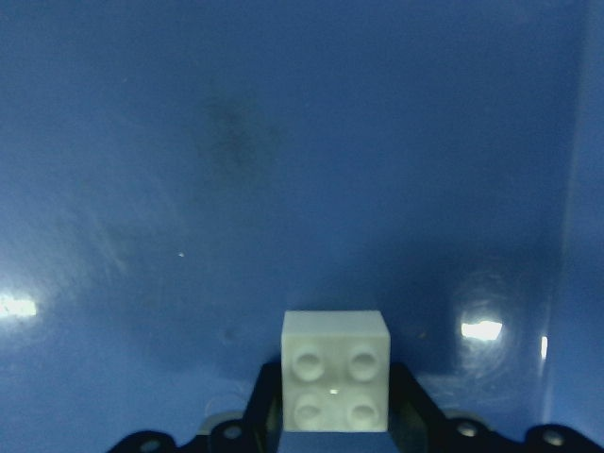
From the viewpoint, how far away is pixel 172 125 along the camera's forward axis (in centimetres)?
14.1

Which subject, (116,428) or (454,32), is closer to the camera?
(454,32)

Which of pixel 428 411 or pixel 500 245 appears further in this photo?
pixel 500 245

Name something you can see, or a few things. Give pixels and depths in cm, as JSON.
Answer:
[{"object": "white block", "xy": [334, 369], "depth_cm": 13.1}, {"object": "tray floor", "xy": [283, 142], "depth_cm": 14.1}]

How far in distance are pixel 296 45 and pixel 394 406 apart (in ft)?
0.394

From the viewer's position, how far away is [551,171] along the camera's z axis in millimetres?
140

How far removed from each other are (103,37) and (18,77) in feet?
0.101

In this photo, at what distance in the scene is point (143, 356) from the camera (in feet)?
0.508

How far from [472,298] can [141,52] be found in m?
0.134

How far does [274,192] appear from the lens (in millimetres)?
143

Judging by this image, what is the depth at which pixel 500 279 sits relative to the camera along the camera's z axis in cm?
14.7

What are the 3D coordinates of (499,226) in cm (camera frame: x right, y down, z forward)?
(6.4, -0.1, 14.4)

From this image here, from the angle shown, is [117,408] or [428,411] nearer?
[428,411]

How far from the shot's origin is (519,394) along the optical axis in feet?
0.506

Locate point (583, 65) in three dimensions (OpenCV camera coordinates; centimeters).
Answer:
(8.5, -5.0, 13.3)

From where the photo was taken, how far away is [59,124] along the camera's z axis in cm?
14.1

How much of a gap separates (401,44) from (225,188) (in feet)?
0.234

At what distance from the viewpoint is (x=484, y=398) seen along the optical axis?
0.155 meters
